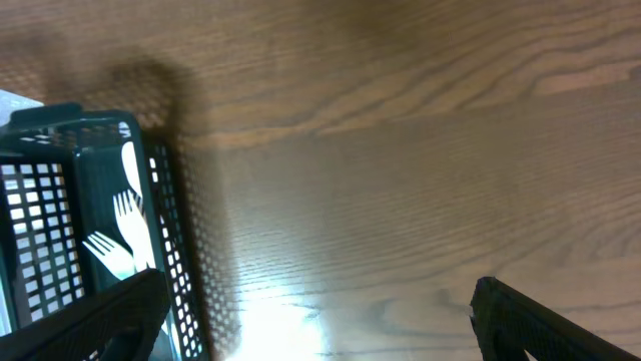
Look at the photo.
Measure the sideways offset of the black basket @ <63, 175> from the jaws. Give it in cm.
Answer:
Left 24.9 centimeters
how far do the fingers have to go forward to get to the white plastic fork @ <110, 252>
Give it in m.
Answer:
About 0.188 meters
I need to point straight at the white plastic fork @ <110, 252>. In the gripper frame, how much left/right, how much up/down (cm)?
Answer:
Left 20.7 centimeters, down 12.8 centimeters
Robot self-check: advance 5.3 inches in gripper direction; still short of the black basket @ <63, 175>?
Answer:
Yes
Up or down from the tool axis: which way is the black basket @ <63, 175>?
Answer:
Down
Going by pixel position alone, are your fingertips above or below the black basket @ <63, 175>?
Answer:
Below
